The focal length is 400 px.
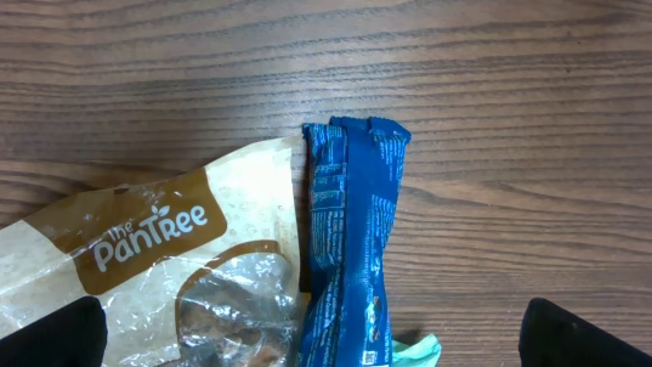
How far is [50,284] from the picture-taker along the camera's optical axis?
165 millimetres

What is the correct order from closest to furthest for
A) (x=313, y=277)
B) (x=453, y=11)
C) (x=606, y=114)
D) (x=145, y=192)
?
(x=145, y=192)
(x=313, y=277)
(x=453, y=11)
(x=606, y=114)

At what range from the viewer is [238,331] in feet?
0.668

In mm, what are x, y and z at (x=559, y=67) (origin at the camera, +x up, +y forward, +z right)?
(77, 265, 154)

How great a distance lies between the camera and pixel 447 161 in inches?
9.94

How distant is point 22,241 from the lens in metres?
0.147

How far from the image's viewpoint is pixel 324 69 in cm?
23.1

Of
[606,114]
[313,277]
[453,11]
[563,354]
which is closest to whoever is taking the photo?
[563,354]

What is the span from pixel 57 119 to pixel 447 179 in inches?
8.95

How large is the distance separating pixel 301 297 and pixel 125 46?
0.543 ft

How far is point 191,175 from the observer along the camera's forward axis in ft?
0.607

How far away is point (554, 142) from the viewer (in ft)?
0.882

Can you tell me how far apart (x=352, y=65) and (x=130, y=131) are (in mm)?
132

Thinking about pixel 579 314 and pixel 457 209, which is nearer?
pixel 457 209

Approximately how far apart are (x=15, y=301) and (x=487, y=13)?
0.296 m

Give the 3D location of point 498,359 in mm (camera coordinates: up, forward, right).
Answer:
(-119, 273, 117)

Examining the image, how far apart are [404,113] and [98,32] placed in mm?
178

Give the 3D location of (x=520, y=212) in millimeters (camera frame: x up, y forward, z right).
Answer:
(-19, 267, 129)

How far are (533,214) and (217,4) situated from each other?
23.9 cm

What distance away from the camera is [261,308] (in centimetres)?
20.7

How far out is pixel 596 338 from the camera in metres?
0.076

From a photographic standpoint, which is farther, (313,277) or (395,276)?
(395,276)

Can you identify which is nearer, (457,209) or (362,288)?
(362,288)
